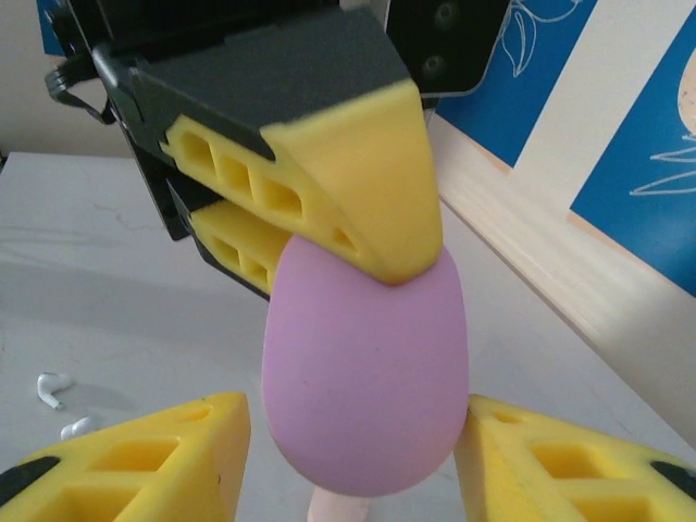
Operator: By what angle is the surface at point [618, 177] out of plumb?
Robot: 0 degrees
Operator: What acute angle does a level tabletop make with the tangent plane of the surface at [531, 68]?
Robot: 90 degrees
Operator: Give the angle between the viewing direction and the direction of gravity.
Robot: 56 degrees
